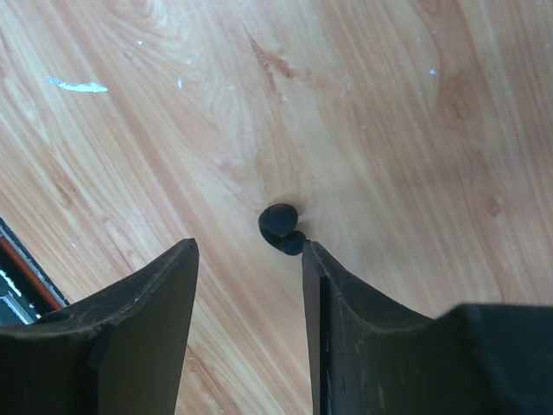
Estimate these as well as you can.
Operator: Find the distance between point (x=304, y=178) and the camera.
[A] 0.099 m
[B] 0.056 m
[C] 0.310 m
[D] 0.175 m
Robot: D
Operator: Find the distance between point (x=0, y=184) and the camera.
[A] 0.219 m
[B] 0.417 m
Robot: A
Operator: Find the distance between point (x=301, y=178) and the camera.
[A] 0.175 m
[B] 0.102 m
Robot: A
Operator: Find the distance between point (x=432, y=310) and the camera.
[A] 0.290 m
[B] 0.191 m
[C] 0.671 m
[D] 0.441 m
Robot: B
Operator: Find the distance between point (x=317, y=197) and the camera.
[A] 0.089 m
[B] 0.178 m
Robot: B
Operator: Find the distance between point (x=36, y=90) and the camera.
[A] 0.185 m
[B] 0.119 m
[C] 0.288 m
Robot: A
